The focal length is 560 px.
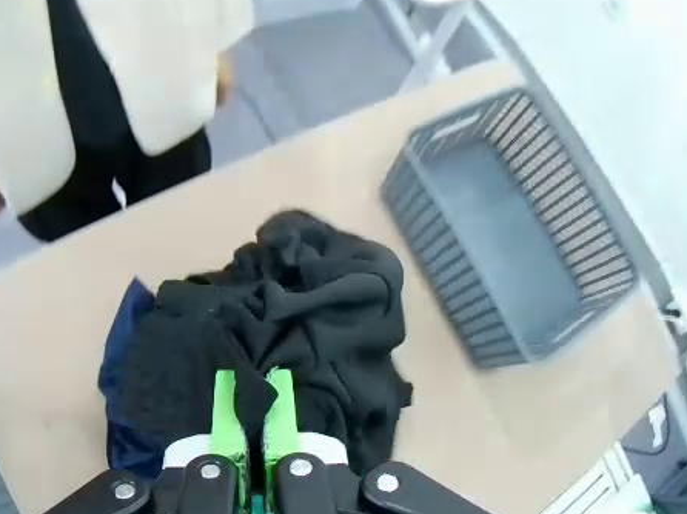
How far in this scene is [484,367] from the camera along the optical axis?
67.9cm

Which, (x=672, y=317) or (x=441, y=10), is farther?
(x=441, y=10)

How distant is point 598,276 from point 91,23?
701mm

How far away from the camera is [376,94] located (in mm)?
1882

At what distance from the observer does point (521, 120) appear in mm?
723

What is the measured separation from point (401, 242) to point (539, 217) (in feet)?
0.719

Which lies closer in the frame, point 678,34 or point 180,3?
point 180,3

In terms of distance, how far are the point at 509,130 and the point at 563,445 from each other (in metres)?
0.439

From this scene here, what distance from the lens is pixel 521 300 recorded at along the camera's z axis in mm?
740

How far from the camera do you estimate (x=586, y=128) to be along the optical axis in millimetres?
1930

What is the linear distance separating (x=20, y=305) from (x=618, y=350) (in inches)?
32.01

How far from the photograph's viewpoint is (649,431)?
176.4 centimetres

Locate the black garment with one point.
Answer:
(288,325)

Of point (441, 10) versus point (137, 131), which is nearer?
point (137, 131)

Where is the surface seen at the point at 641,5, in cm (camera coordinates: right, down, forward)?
(95.9, -77.9, 146.3)

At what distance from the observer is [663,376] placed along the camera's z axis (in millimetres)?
770

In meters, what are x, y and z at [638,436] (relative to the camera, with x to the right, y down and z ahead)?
(1.073, 0.637, 1.749)

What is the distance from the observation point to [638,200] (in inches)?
73.02
